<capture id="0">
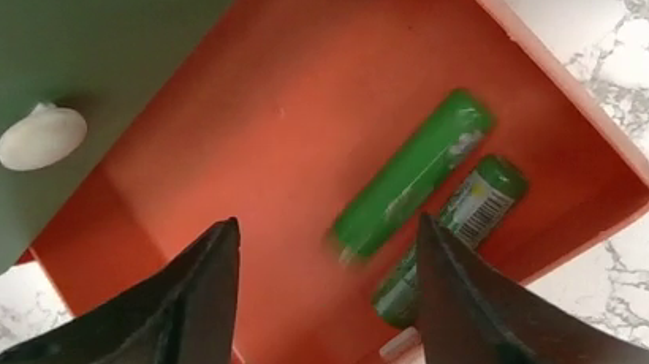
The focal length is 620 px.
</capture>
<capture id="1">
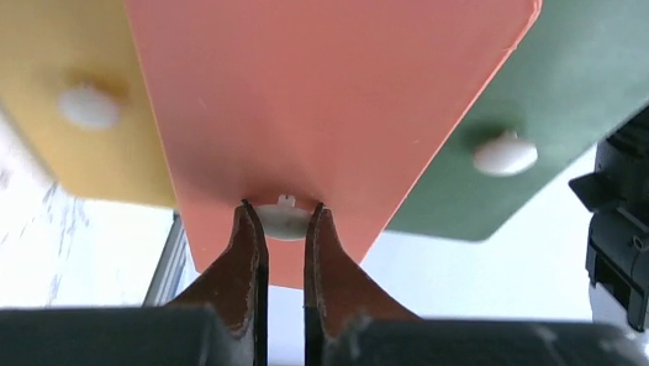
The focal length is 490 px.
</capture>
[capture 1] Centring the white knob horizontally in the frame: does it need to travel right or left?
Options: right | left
left
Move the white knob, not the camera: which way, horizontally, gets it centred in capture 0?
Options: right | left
right
